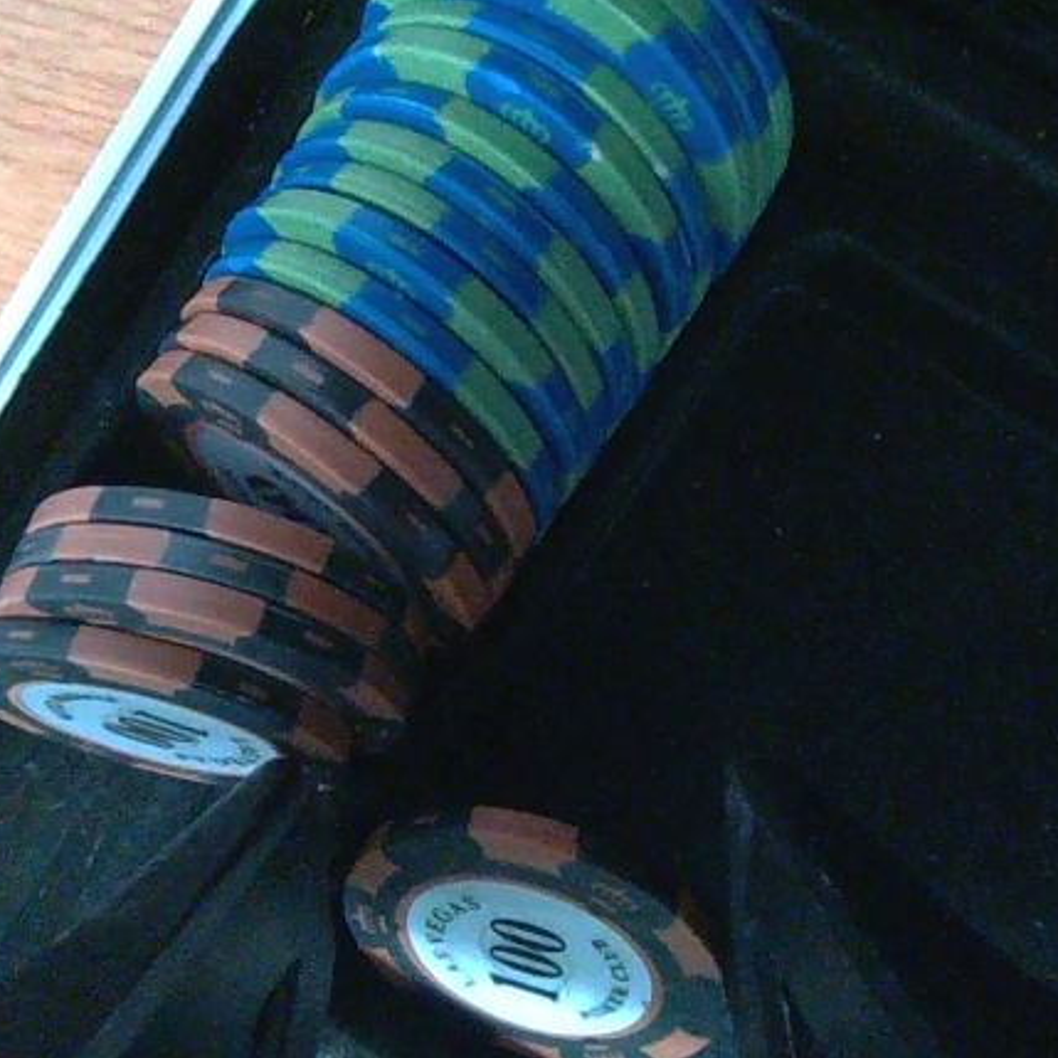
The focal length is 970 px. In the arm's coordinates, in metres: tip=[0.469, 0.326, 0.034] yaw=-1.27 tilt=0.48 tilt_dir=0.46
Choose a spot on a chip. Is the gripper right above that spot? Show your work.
Chip: at (164, 709)
Where the gripper would land: (525, 809)
Offset right in the image ~ -0.031 m
Offset up in the image ~ 0.012 m
Image right, in the arm's axes = (cos(yaw), sin(yaw)) = (cos(-1.27), sin(-1.27)) = (0.296, -0.955)
Image up, in the arm's axes = (-sin(yaw), cos(yaw)) = (0.955, 0.296)
Move = offset right * image right + offset up * image up = -0.031 * (0.296, -0.955) + 0.012 * (0.955, 0.296) = (0.002, 0.033) m
Target = tip + move = (0.469, 0.326) + (0.002, 0.033) = (0.471, 0.359) m
Distance to move = sqrt(0.002**2 + 0.033**2) = 0.033 m
Lined up (within 0.02 m)? 0.033 >= 0.02, so no
